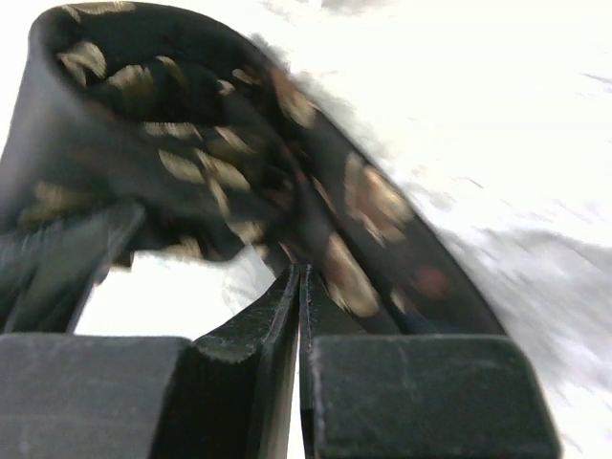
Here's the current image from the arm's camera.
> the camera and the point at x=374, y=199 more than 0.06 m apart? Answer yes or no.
yes
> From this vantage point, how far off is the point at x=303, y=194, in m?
0.149 m
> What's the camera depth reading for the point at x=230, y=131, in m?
0.129 m
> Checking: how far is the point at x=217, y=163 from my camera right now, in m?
0.123 m
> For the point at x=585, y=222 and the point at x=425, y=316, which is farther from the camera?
the point at x=425, y=316
